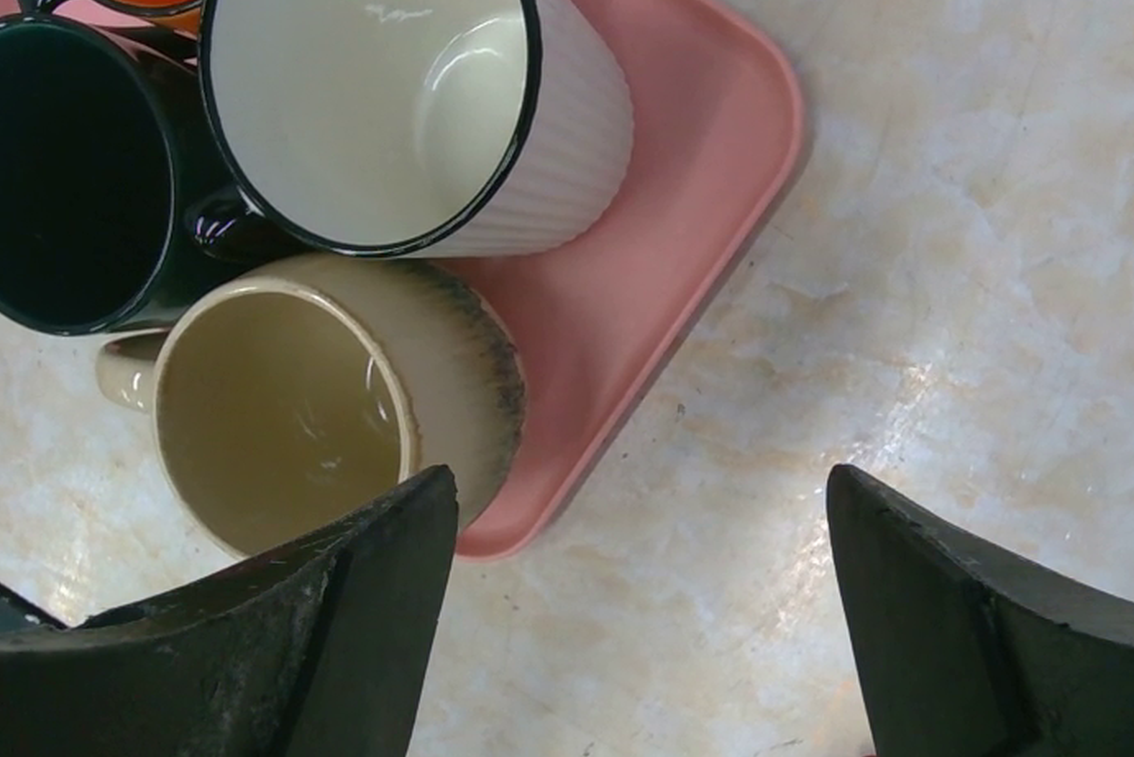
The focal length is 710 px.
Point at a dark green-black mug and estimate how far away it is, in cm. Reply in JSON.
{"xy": [96, 173], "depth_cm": 23.4}
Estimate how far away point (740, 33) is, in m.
0.230
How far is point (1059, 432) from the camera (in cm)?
23.7
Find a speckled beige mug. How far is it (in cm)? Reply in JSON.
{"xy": [329, 380], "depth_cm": 23.7}
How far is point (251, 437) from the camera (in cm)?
22.2
